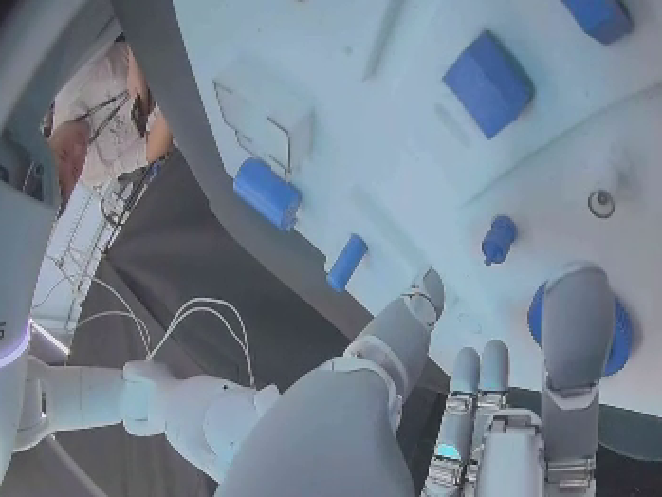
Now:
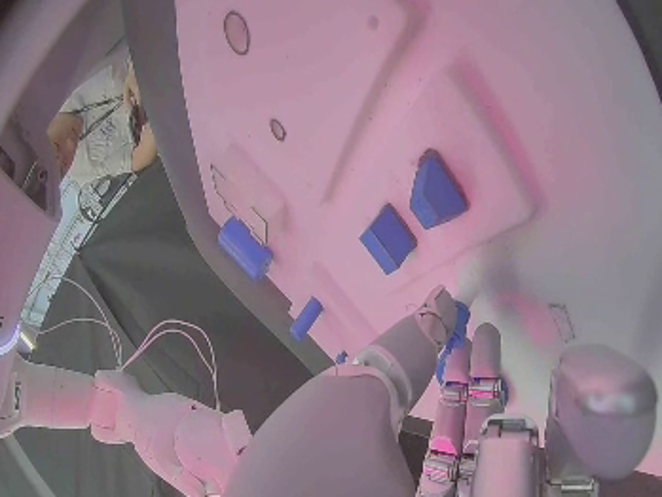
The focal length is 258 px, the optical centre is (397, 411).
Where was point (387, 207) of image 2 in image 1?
[485, 37]
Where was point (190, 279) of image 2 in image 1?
[218, 259]
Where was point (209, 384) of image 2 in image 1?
[243, 359]
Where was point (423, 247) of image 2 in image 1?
[545, 100]
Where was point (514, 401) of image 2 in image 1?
[635, 352]
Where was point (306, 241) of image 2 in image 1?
[342, 154]
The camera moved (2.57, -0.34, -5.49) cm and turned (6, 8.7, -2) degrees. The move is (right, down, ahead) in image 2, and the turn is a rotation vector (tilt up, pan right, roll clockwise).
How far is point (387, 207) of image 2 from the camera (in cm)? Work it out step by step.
In image 1: (485, 37)
Lens distortion: too large to triangulate
Depth ≈ 11.0 cm
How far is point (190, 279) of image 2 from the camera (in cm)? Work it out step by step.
In image 1: (218, 259)
Lens distortion: too large to triangulate
Depth ≈ 93.6 cm
